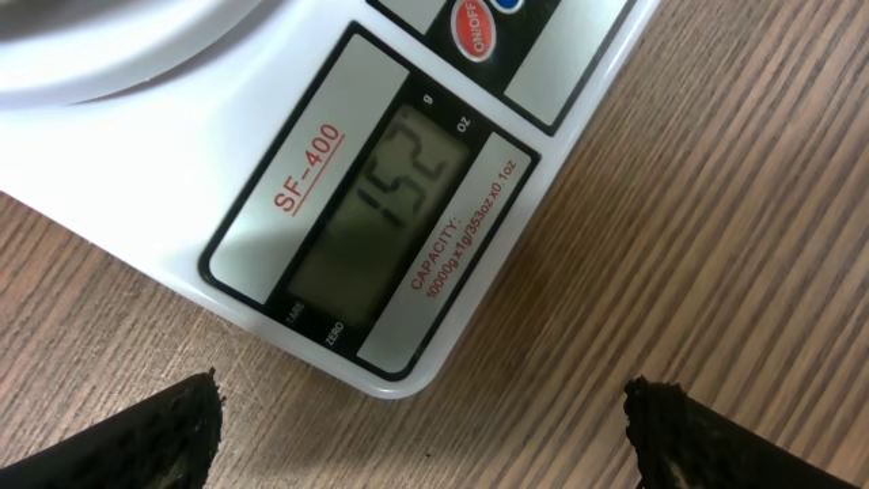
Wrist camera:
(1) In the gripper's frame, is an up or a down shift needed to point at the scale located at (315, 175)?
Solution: up
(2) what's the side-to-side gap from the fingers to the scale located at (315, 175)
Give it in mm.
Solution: left by 27
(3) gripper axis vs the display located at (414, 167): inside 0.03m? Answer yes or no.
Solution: No.
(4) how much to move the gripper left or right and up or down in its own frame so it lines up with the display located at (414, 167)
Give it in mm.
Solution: left by 4 / up by 43
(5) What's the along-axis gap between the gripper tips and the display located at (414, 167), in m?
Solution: 0.032
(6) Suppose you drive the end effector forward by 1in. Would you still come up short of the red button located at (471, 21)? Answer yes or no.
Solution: Yes.
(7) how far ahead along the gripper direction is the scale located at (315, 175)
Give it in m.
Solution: 0.027
